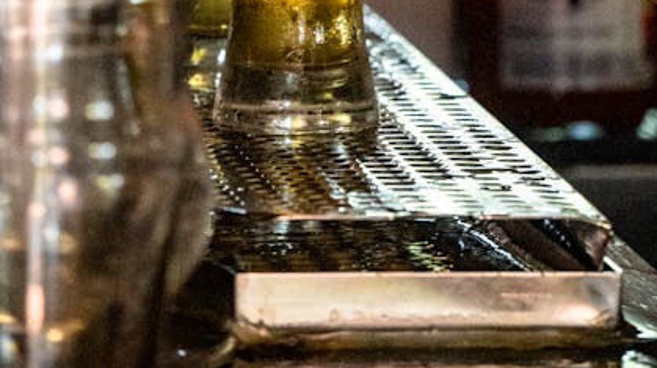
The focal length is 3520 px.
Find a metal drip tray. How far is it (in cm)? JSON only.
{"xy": [406, 226], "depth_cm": 99.7}
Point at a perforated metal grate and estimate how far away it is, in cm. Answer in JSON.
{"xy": [397, 158], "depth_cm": 107.3}
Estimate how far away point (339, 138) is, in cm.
110.4
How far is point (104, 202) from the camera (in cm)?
82.8
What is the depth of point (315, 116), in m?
1.12
